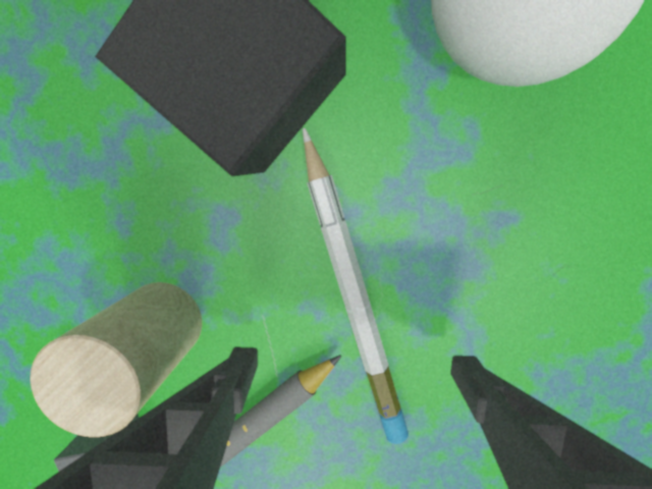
How far is the pen at (x=276, y=406) beyond where the jaws currently end, along the gripper axis, in inches? Answer: 0.4
Gripper needs to go left or right to reach the cylinder at (x=115, y=360)? Answer: left
How far laterally do the gripper fingers have to travel to be aligned with the pen at (x=276, y=406), in inches? Positive means right. Answer: -1.1
